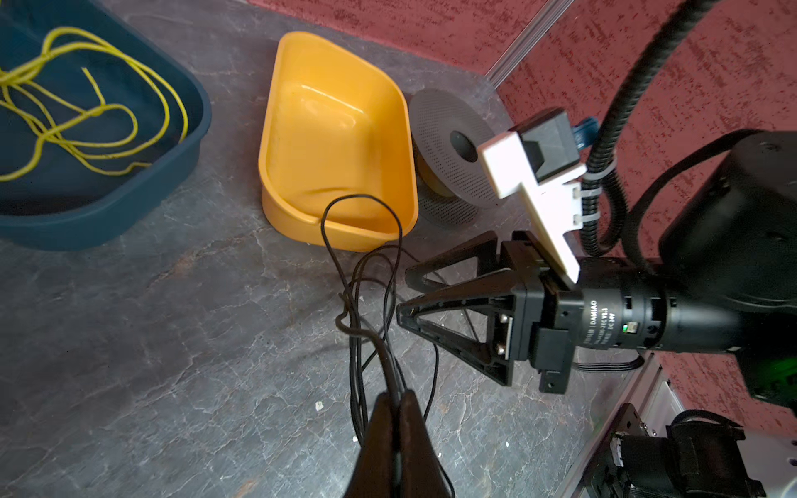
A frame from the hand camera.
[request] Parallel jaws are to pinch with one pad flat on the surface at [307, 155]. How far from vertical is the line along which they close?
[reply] 1 degree
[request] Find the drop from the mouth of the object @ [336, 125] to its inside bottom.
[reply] 6.4 cm
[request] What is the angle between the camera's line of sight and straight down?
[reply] 40 degrees
